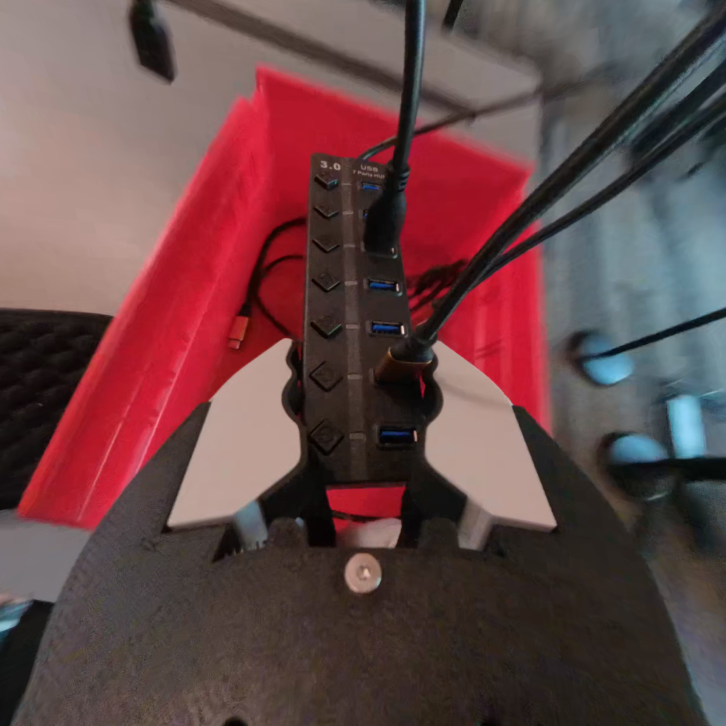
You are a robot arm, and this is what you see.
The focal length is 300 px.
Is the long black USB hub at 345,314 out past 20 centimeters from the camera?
no
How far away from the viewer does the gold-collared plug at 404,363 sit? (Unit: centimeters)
10.3 centimeters
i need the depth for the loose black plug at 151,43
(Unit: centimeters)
19.8 centimeters
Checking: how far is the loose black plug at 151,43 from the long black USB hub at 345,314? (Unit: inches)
9.5 inches
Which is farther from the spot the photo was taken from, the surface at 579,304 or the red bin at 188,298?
the surface at 579,304
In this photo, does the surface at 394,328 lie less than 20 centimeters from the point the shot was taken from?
yes
